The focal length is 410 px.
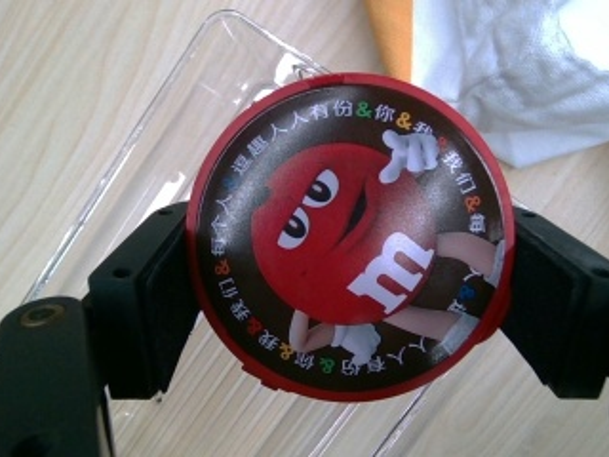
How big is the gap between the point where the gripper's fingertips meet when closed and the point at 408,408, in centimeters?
15.6

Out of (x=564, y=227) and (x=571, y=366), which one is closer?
(x=571, y=366)

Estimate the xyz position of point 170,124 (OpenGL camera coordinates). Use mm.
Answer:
(-80, 62, -250)

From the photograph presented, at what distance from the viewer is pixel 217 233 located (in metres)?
0.076

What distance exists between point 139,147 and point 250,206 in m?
0.206

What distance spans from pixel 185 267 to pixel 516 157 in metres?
0.192

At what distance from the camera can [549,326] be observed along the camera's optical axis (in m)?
0.071

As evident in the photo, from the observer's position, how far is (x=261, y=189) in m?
0.074

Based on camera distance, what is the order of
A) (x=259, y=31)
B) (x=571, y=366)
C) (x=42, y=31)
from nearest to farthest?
(x=571, y=366) < (x=259, y=31) < (x=42, y=31)

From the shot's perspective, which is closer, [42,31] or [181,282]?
[181,282]

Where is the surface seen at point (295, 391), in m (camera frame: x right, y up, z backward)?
(-0.002, -0.030, -0.077)

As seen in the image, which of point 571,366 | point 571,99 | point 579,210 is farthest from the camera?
point 579,210

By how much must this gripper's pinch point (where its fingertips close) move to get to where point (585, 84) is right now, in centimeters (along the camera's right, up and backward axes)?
(8.4, 5.7, -2.5)

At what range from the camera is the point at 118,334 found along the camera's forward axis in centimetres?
6.6

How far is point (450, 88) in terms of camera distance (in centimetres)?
17.4

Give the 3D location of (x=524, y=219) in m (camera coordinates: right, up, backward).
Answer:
(0.046, 0.002, -0.084)

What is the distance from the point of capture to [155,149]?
0.252m

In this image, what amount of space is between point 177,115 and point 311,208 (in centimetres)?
20.3

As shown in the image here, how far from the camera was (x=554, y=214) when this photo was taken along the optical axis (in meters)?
0.219

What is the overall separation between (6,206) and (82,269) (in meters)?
0.066

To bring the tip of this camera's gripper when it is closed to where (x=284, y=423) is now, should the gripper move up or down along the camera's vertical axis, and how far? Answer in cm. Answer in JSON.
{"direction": "down", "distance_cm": 10.6}

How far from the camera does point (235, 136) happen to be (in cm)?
7.5

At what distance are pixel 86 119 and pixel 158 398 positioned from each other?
177 mm

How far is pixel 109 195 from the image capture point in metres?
0.257

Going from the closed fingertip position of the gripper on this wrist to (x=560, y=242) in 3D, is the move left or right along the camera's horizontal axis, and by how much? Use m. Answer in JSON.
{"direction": "right", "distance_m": 0.034}

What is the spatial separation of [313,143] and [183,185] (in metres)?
0.192

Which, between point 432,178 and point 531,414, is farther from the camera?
point 531,414
